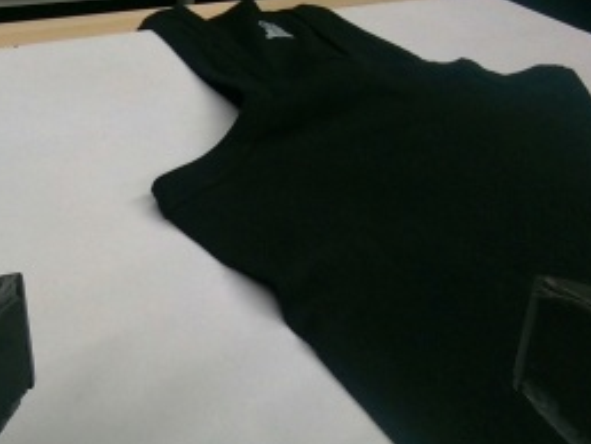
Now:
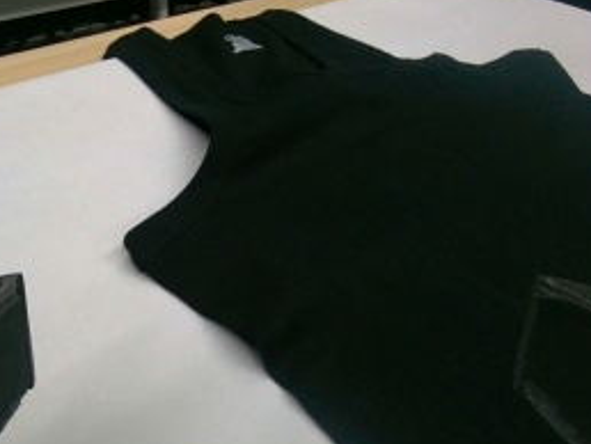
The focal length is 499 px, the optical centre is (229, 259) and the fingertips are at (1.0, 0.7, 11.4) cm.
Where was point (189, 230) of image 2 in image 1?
[215, 185]
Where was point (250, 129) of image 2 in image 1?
[280, 102]
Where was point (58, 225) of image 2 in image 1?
[86, 169]
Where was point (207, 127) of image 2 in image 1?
[237, 98]
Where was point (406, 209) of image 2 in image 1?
[425, 191]
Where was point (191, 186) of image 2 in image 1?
[219, 147]
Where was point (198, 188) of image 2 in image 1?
[225, 150]
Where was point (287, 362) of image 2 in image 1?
[304, 314]
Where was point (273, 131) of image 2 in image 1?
[302, 108]
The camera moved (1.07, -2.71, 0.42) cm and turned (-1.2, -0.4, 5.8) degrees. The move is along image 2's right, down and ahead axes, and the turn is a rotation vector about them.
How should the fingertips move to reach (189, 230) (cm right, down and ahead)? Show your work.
Same point in image 1: (215, 185)
Lens distortion: small
Corrected for the turn = (215, 185) rotated by (1.2, 0.4, -5.8) degrees = (210, 176)
Parallax in y = 176 - 230 = -54 px
Pixels from centre = 176 - 259 = -83 px
Depth = (focal length · move down - pixels from centre · move ahead) / parallax = (499 · (-2.71) - (-83) · 0.42) / (-54) = (-1352.29 - (-34.86)) / (-54) = -1317.43 / (-54) = 24.4 cm
Right of the camera = (x - centre x) · depth / focal length = (189 - 229) · 24.4 / 499 = -2.0 cm
Down from the camera = (y - centre y) · depth / focal length = (230 - 259) · 24.4 / 499 = -1.4 cm
From the fingertips = (right, down, depth) - fingertips = (-2.0, -1.4, 24.4) - (1.0, 0.7, 11.4) = (-3.0, -2.1, 13.0) cm
Would closing now pinch that exact spot? no
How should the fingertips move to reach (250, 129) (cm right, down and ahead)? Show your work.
Same point in image 1: (280, 102)
Lens distortion: small
Corrected for the turn = (280, 102) rotated by (1.2, 0.4, -5.8) degrees = (267, 86)
Parallax in y = 86 - 129 = -43 px
Pixels from centre = 86 - 259 = -173 px
Depth = (focal length · move down - pixels from centre · move ahead) / parallax = (499 · (-2.71) - (-173) · 0.42) / (-43) = (-1352.29 - (-72.66)) / (-43) = -1279.63 / (-43) = 29.8 cm
Right of the camera = (x - centre x) · depth / focal length = (250 - 229) · 29.8 / 499 = 1.3 cm
Down from the camera = (y - centre y) · depth / focal length = (129 - 259) · 29.8 / 499 = -7.8 cm
From the fingertips = (right, down, depth) - fingertips = (1.3, -7.8, 29.8) - (1.0, 0.7, 11.4) = (0.3, -8.5, 18.4) cm
Would closing now pinch that exact spot? no
